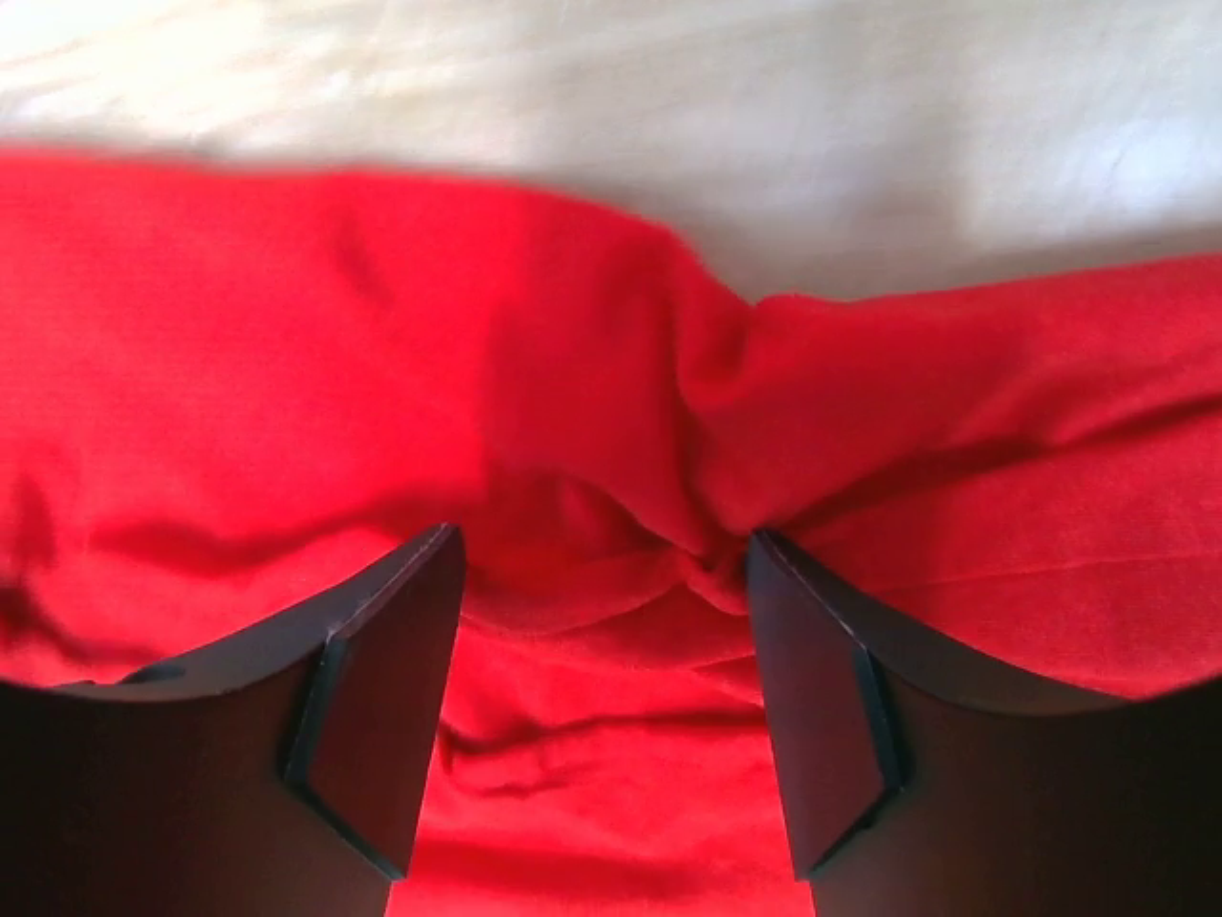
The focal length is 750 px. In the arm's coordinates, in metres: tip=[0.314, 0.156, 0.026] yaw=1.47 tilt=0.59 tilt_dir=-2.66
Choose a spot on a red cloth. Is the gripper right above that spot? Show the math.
Red cloth: pixel (270, 373)
Going straight down, the gripper lands at: (614, 529)
Offset right in the image ≈ -0.086 m
Offset up in the image ≈ 0.025 m
Image right, in the arm's axes = (cos(yaw), sin(yaw)) = (cos(1.47), sin(1.47)) = (0.101, 0.995)
Image up, in the arm's axes = (-sin(yaw), cos(yaw)) = (-0.995, 0.101)
Move = offset right · image right + offset up · image up = -0.086 · (0.101, 0.995) + 0.025 · (-0.995, 0.101) = (-0.034, -0.083) m
Goal = tip + move = (0.314, 0.156) + (-0.034, -0.083) = (0.280, 0.073) m
Distance to move = √((-0.034)² + (-0.083)²) = 0.090 m
Lined up (within 0.02 m)? 0.090 ≥ 0.02, so no
